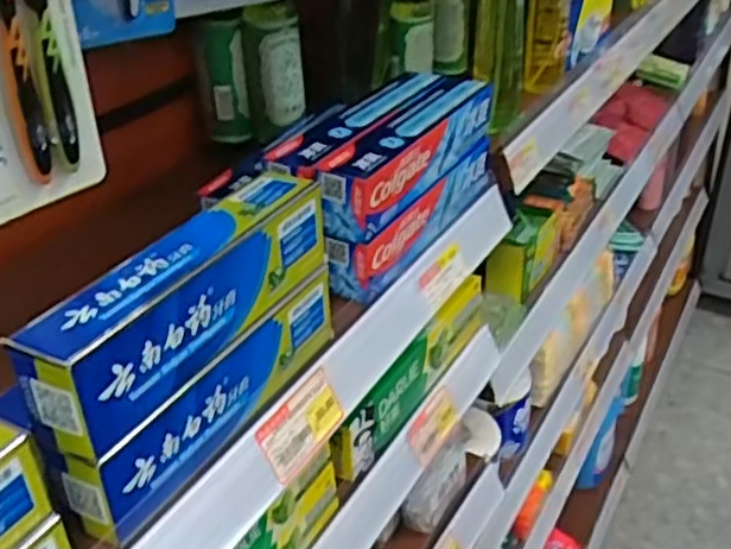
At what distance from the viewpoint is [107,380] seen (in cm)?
34.8

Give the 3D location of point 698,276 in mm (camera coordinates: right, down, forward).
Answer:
(1137, 6, 2762)

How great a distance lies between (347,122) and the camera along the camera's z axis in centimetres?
58.4

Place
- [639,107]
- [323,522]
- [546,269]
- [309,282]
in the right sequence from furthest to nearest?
[639,107]
[546,269]
[323,522]
[309,282]

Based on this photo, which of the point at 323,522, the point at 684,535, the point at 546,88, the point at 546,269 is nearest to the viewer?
the point at 323,522

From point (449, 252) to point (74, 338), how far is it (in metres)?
0.353

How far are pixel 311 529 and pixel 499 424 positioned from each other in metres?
0.545

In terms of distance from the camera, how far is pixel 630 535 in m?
2.024

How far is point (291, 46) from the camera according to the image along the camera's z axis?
0.709 metres

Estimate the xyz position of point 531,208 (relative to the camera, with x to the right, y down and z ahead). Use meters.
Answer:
(0.196, -0.078, 0.960)

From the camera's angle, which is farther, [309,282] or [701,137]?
[701,137]

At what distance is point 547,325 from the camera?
0.996 m

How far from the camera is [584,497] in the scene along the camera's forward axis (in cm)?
196.2

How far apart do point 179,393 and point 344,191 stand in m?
0.178

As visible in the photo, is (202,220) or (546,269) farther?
(546,269)

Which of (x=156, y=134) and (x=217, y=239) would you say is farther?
(x=156, y=134)

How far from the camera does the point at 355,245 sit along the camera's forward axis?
1.750ft

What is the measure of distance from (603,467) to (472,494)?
1.321 metres

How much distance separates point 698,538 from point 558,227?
1.352m

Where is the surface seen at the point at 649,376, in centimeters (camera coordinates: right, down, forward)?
(87.4, 31.2, 248.8)

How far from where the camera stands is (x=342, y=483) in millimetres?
617

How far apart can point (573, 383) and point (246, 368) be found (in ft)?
3.111

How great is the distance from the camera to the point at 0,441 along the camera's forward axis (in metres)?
0.317
